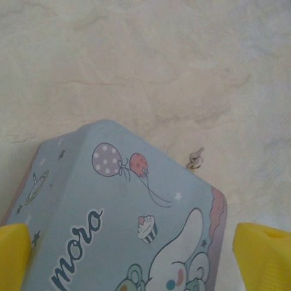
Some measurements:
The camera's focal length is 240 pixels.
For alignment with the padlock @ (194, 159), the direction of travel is right.
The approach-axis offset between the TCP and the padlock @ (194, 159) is 174 mm.
